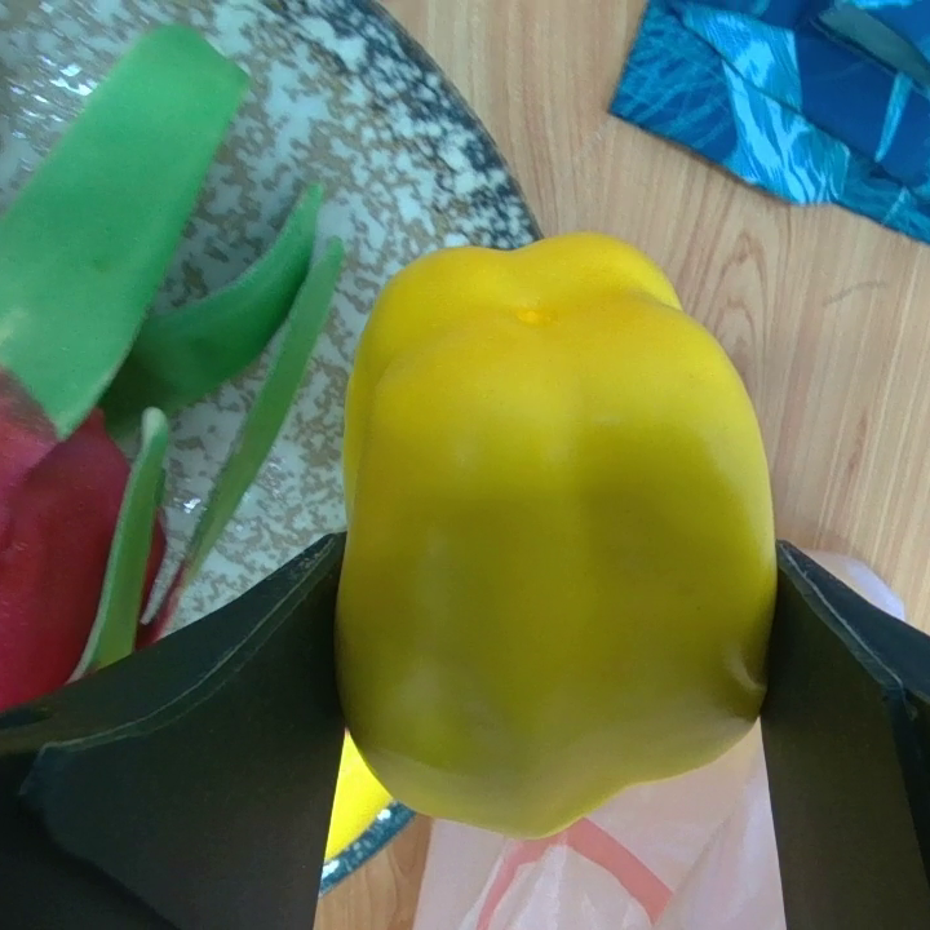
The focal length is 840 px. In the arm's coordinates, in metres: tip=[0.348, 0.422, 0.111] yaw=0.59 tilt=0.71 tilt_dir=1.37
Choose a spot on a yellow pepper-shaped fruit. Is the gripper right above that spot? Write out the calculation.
Yellow pepper-shaped fruit: pixel (550, 523)
Where the gripper would land: (546, 557)
Gap right in the picture ≈ -0.016 m
Gap up in the picture ≈ 0.024 m
Picture right, in the arm's axes = (cos(yaw), sin(yaw)) = (cos(0.59), sin(0.59)) = (0.831, 0.556)
Picture up, in the arm's axes = (-sin(yaw), cos(yaw)) = (-0.556, 0.831)
Move = gap right * picture right + gap up * picture up = -0.016 * (0.831, 0.556) + 0.024 * (-0.556, 0.831) = (-0.027, 0.011) m
Target = tip + move = (0.348, 0.422) + (-0.027, 0.011) = (0.321, 0.433) m
Distance to move = sqrt((-0.027)^2 + 0.011^2) = 0.029 m
Lined up (within 0.02 m)? 0.029 >= 0.02, so no
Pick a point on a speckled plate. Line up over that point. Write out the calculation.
Speckled plate: pixel (385, 125)
Where the gripper would land: (546, 557)
Gap right in the picture ≈ 0.002 m
Gap up in the picture ≈ 0.072 m
Picture right, in the arm's axes = (cos(yaw), sin(yaw)) = (cos(0.59), sin(0.59)) = (0.831, 0.556)
Picture up, in the arm's axes = (-sin(yaw), cos(yaw)) = (-0.556, 0.831)
Move = gap right * picture right + gap up * picture up = 0.002 * (0.831, 0.556) + 0.072 * (-0.556, 0.831) = (-0.038, 0.061) m
Target = tip + move = (0.348, 0.422) + (-0.038, 0.061) = (0.310, 0.483) m
Distance to move = sqrt((-0.038)^2 + 0.061^2) = 0.072 m
Lined up already (within 0.02 m)? 0.072 >= 0.02, so no
